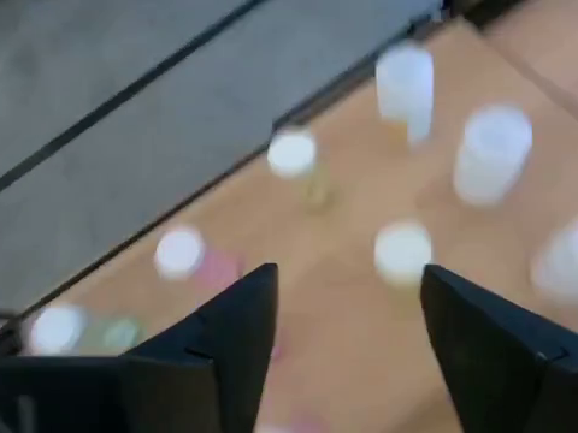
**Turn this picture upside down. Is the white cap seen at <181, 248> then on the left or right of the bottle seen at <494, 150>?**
right

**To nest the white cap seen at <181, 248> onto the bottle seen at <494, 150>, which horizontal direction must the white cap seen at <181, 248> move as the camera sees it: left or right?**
right

